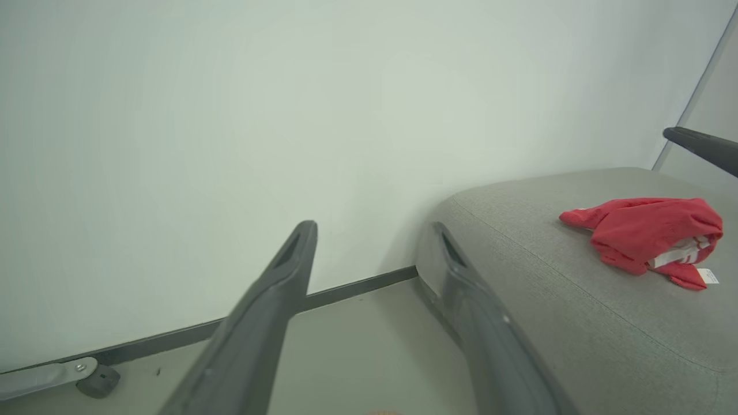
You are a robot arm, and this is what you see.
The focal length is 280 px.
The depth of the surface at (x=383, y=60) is 48.3 cm.
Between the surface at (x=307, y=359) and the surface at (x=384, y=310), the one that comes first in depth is the surface at (x=307, y=359).
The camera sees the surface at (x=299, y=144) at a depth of 49.4 cm.
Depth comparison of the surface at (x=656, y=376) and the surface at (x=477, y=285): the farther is the surface at (x=656, y=376).
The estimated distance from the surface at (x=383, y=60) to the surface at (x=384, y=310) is 58.1 cm.
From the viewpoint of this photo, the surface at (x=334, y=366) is 59.9 cm away.
